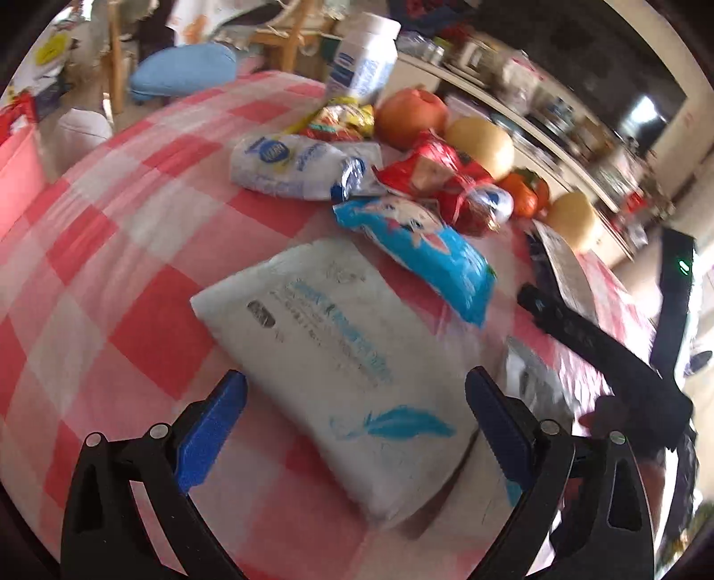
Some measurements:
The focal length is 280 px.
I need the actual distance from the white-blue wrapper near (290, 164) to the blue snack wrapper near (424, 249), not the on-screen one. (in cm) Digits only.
9.6
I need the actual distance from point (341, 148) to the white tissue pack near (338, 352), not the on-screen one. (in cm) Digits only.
15.5
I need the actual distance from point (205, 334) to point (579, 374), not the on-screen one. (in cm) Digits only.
28.8
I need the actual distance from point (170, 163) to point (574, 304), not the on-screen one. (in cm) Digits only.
35.3
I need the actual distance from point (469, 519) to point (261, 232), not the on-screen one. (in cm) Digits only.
19.0
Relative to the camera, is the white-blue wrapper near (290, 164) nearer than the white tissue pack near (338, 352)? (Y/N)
N
